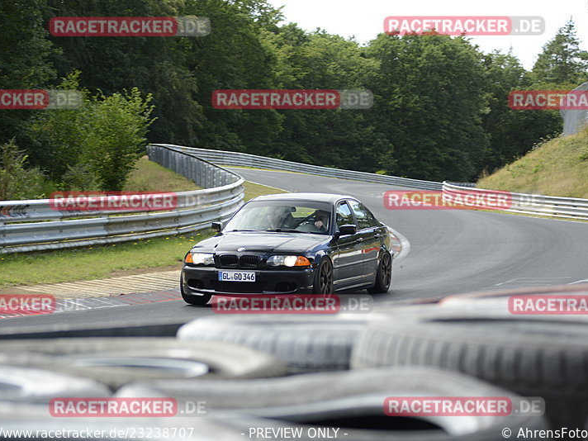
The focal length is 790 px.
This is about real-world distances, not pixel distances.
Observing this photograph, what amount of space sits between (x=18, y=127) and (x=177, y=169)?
7.81 m

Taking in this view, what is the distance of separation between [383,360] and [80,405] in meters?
1.12

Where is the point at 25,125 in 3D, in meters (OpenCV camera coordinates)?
(-11.39, -4.04, 33.34)

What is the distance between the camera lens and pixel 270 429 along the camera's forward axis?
7.39 feet

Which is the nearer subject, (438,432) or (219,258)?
(438,432)

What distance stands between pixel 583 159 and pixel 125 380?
159 feet

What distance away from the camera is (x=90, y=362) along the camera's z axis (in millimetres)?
3012

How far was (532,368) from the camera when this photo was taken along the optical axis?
265 cm

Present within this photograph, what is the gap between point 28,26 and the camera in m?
34.4

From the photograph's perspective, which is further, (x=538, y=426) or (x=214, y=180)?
(x=214, y=180)

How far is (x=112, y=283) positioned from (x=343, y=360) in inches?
417

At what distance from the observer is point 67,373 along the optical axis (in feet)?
8.73

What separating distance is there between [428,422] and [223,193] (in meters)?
20.3

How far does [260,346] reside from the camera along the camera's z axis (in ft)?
11.0

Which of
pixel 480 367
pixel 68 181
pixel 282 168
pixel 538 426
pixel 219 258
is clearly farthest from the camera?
pixel 282 168

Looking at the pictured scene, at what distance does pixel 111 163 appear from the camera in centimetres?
2684

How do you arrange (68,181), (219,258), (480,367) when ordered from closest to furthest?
(480,367), (219,258), (68,181)

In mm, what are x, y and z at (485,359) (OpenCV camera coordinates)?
(661, 481, 2721)

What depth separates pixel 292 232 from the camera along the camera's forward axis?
11477mm

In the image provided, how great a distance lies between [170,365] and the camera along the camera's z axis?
2951mm

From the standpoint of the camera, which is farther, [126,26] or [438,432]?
[126,26]

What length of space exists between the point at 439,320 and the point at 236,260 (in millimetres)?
7251

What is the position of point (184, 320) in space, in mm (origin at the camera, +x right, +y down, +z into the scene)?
(-550, 500, 3953)
